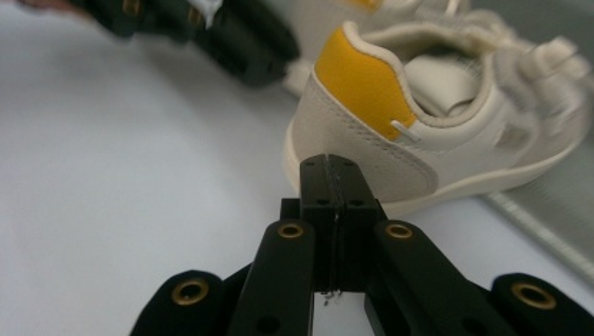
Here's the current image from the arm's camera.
**Between the surface at <397, 185> and the surface at <250, 96>, what's closest to the camera? Tell me briefly.**
The surface at <397, 185>, it seems.

**Would you say the surface at <496, 123> sits under 0.049 m away from the camera?**
No

**Does the surface at <453, 232> or the surface at <319, 168> sit farther from the camera? Answer in a sentence.**
The surface at <453, 232> is the farther one.

